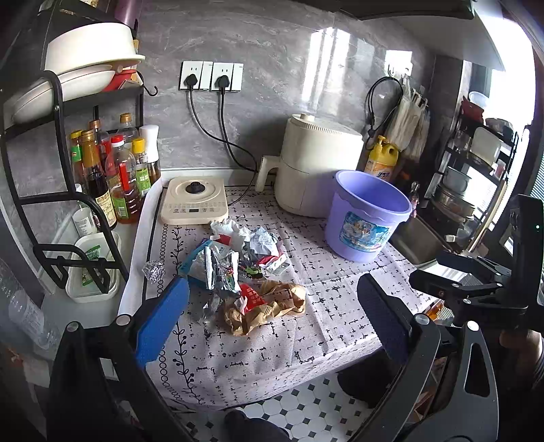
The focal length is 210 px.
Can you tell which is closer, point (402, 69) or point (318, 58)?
point (318, 58)

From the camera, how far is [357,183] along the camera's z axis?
0.51 meters

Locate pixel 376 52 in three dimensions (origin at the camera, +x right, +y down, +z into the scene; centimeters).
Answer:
(38.5, -61.0, 51.4)

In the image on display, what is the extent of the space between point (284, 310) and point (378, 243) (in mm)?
257

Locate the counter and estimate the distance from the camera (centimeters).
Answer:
[340,306], 36.0 centimeters

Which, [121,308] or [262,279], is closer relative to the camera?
[121,308]

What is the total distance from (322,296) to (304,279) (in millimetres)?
54

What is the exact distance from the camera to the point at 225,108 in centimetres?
54.6

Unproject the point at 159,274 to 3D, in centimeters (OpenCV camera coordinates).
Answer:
(-20.1, 10.2, 32.8)

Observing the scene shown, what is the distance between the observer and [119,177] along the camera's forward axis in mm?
375

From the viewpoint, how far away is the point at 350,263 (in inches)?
18.16

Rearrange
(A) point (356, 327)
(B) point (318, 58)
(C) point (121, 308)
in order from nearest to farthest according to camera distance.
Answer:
(C) point (121, 308) < (A) point (356, 327) < (B) point (318, 58)

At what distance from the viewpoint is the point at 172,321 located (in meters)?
0.09

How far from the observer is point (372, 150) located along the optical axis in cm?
73.1

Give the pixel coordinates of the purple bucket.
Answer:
(367, 218)

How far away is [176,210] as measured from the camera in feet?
1.55

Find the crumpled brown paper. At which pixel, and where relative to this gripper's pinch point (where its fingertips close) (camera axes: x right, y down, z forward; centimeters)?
(269, 306), offset (-0.3, 9.7, 16.2)

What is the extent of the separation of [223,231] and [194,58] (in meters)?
0.48

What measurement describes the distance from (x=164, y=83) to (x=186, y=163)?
268 mm

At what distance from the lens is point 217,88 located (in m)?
0.50

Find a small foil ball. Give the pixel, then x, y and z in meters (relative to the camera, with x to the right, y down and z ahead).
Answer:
(154,271), at (-0.202, 0.092, 0.312)
